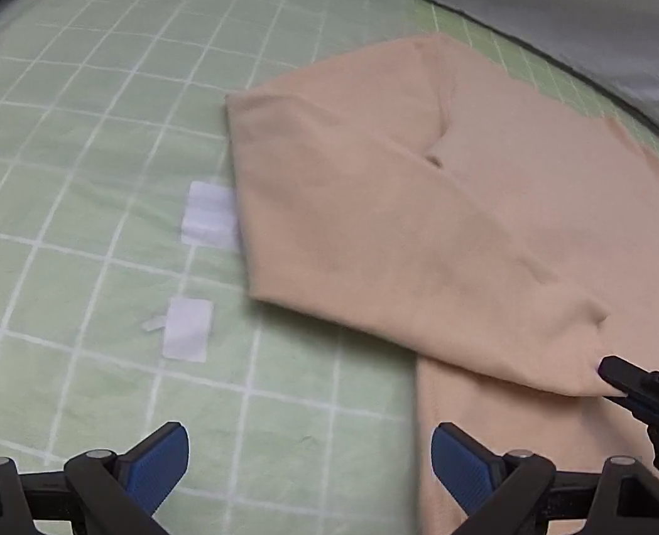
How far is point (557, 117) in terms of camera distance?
0.410 metres

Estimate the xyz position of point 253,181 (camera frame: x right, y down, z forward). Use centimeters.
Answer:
(-3.8, -4.4, 23.5)

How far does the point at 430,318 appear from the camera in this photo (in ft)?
0.751

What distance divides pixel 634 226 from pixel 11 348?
1.475ft

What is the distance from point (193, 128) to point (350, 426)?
0.183 meters

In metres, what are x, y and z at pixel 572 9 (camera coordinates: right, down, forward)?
(0.284, -0.308, 0.432)

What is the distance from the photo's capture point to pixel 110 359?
176 millimetres

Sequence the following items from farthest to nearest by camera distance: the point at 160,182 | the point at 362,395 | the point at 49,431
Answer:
the point at 160,182
the point at 362,395
the point at 49,431

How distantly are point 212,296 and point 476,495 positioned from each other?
144mm

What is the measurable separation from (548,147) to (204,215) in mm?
298

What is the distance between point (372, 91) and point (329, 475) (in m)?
0.260

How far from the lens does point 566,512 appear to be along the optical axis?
0.262 ft

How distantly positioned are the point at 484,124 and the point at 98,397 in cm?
33.0

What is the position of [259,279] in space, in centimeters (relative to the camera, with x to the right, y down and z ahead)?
(-3.1, 0.5, 20.7)

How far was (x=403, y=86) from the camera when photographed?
1.117ft

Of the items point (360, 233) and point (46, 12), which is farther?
point (46, 12)

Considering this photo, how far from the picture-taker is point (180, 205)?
22.5 centimetres

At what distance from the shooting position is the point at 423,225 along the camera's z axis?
0.248m

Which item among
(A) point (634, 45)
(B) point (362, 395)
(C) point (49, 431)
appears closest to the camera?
(C) point (49, 431)

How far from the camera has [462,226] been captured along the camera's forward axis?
0.843 ft

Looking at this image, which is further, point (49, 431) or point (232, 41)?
point (232, 41)

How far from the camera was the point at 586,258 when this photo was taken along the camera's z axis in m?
0.297

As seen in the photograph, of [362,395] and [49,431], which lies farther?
[362,395]
